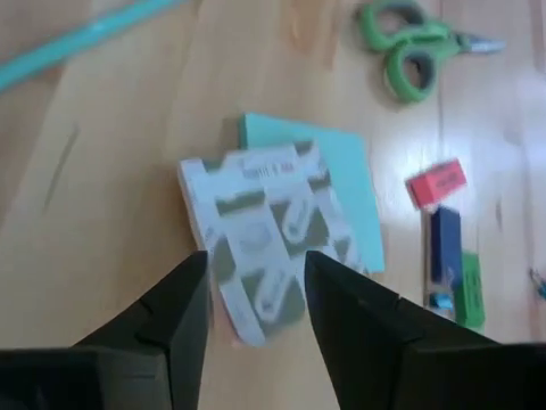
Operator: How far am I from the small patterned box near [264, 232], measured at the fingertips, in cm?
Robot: 4.8
